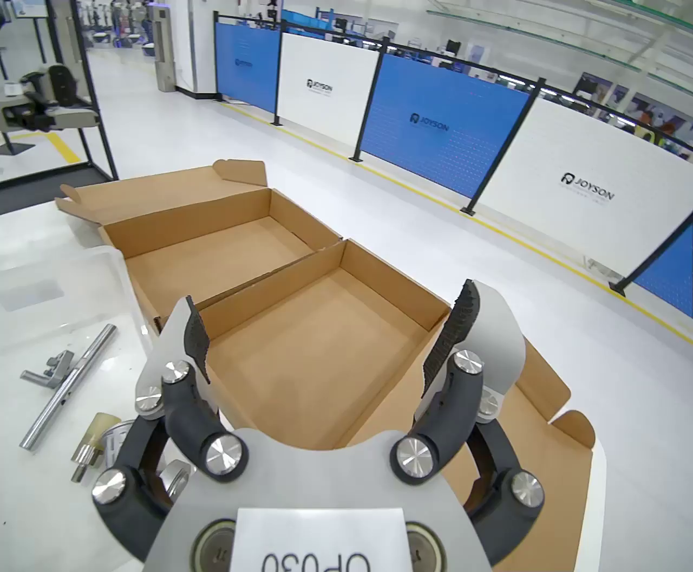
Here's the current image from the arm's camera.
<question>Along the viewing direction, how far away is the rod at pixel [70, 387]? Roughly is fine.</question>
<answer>11 inches</answer>
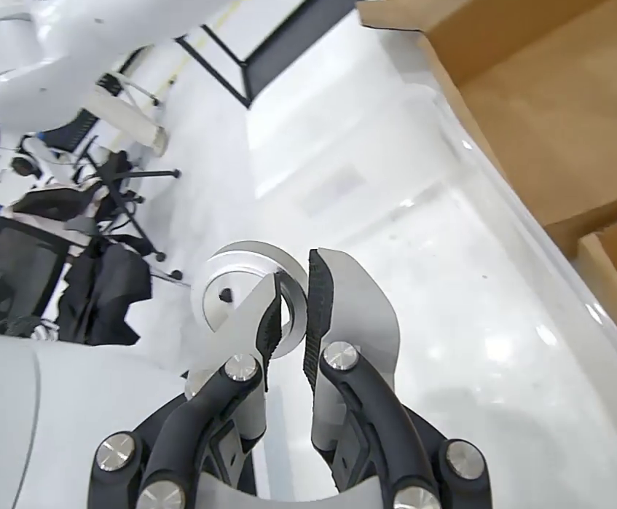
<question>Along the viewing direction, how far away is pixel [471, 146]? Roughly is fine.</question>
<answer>8 inches</answer>
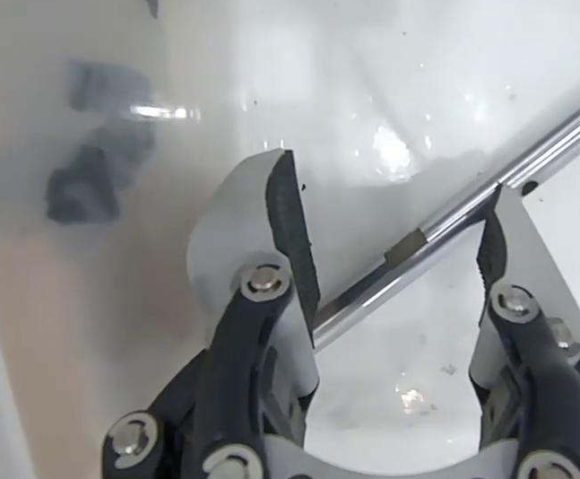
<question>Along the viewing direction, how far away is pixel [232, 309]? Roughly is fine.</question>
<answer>4 inches</answer>
